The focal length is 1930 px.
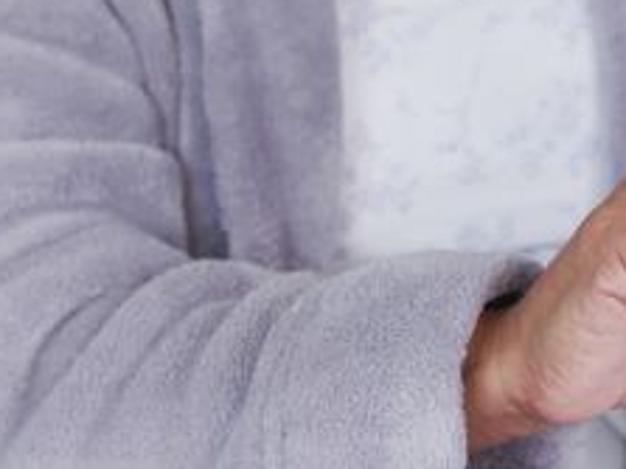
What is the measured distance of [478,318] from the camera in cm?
80

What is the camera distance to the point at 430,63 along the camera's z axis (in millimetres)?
1059

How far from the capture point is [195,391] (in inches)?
31.8

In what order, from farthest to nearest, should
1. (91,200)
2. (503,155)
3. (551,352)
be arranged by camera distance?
(503,155), (91,200), (551,352)

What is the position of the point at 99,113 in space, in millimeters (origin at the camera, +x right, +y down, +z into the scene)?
(-101, -57, 932)

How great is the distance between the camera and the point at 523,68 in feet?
3.51

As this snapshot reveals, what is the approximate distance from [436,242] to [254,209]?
13 cm

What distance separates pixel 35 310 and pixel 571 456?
24 cm

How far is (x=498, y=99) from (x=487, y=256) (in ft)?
0.95

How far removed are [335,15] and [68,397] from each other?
274 mm

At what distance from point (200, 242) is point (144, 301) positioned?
14 centimetres

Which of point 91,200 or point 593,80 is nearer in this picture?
point 91,200

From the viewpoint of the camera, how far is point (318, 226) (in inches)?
39.0

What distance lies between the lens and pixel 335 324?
2.56 feet

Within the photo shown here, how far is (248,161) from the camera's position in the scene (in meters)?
0.98

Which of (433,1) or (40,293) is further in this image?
(433,1)

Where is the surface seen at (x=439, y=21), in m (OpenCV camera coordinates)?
(0.07, -0.12, 1.06)

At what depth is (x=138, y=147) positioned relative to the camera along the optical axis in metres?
0.93

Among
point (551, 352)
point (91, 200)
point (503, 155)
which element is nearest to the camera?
point (551, 352)

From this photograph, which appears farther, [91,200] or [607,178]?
[607,178]

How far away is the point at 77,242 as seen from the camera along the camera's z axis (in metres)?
0.87

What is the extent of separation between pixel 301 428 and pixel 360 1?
1.15 feet

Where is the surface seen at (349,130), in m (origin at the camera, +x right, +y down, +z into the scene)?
(0.02, -0.06, 1.04)
